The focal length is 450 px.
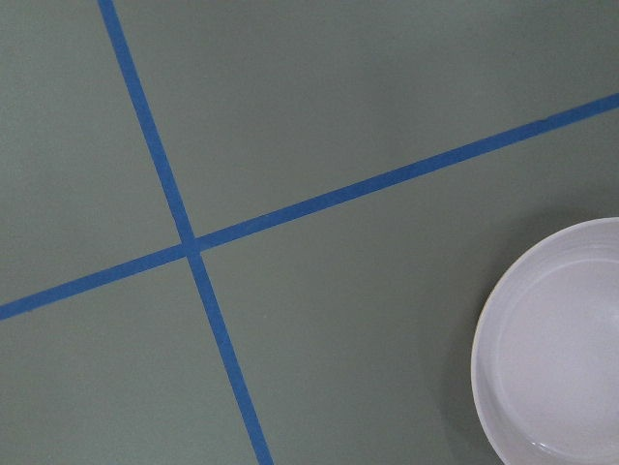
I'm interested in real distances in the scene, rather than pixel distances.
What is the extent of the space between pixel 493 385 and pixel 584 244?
119mm

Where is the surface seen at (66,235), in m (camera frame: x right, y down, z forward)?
(-0.179, 0.001, 0.330)

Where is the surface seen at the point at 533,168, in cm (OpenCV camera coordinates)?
(16.4, -4.9, 32.8)

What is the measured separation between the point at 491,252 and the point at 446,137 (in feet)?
0.298

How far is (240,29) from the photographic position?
326 mm

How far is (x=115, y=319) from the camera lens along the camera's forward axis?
33.1 centimetres

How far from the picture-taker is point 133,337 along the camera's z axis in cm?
33.2

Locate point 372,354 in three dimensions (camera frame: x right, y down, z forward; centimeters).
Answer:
(4.7, 8.8, 33.2)

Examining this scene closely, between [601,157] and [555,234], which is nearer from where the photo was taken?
[555,234]

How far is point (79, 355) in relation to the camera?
0.332m

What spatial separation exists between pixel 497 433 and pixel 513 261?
122mm

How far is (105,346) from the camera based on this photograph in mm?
332

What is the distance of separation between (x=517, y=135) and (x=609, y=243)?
0.100 m

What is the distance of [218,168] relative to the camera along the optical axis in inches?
12.95

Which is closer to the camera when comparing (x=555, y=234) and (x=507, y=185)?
(x=555, y=234)

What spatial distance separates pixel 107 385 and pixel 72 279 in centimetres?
8.2

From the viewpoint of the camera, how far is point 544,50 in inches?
12.86

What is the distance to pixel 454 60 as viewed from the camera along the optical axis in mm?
327

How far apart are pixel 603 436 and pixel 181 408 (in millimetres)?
310

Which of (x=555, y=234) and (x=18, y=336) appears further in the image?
(x=18, y=336)

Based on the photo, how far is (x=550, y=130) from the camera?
0.328 meters
